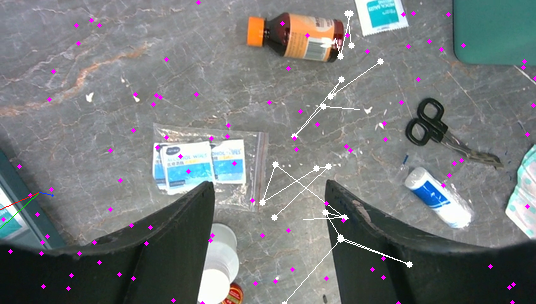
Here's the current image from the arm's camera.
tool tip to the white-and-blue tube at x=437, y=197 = 10.1 inches.
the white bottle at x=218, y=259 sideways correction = Left: 1.7 inches.
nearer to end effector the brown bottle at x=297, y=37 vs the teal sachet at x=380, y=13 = The brown bottle.
